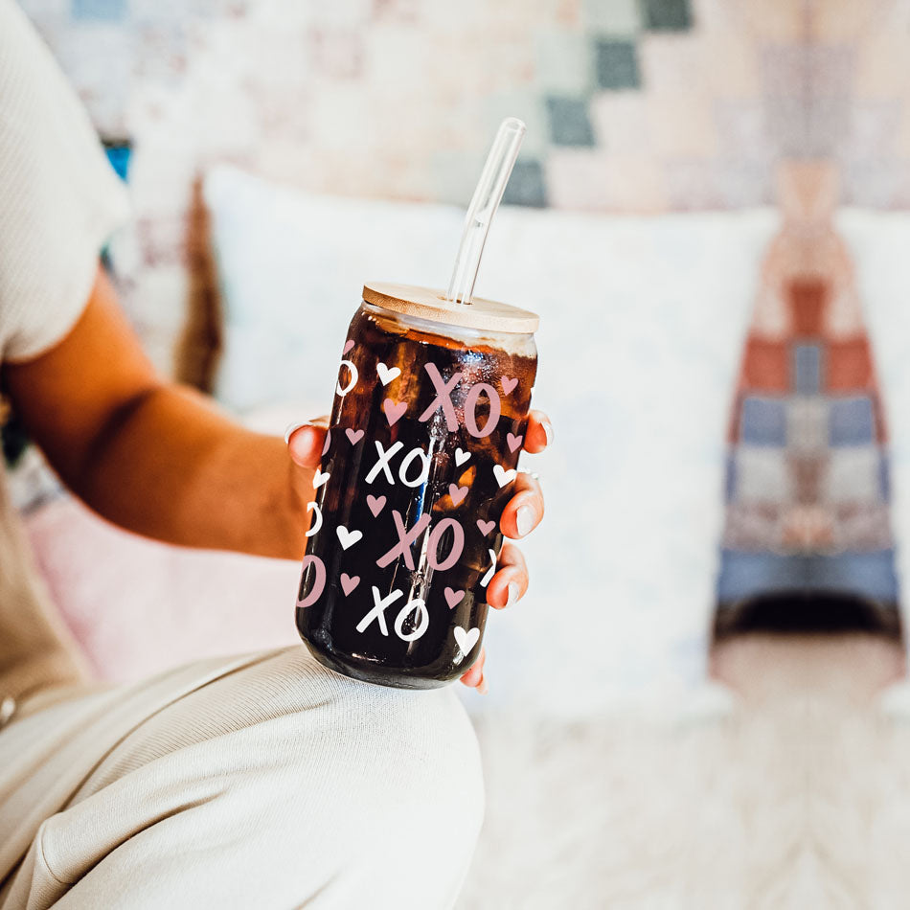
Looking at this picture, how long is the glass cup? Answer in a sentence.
I'd say 13.9 cm.
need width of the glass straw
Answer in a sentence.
I'd say 1.0 cm.
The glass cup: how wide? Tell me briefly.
Best guess: 6.8 cm.
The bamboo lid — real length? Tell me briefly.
Looks like 6.2 cm.
